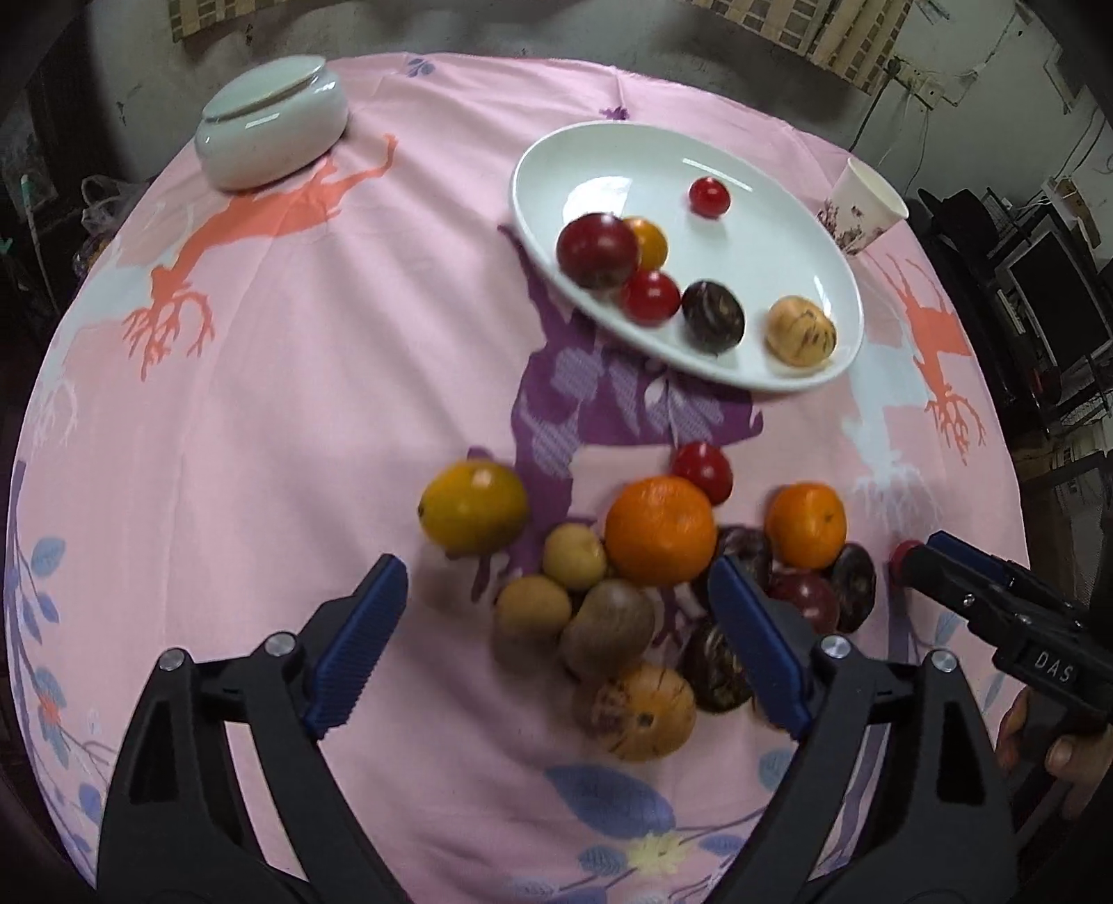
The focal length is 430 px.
Horizontal move in the image needed to bring the yellow-green fruit at (473,510) to the dark tomato at (701,462): right.
Pushing the white plate at (766,249) to the dark tomato at (701,462) moves it, in depth from the camera, closer
Along the image's vertical axis, the dark tomato at (701,462) is displaced from the white plate at (766,249) in this direction: down.
the depth move for the yellow-green fruit at (473,510) to reach the white plate at (766,249), relative to the camera, is farther
Horizontal centring requires the white plate at (766,249) to move toward the left.
Considering only the image's vertical axis, the way the yellow-green fruit at (473,510) lies from the white plate at (766,249) is down.
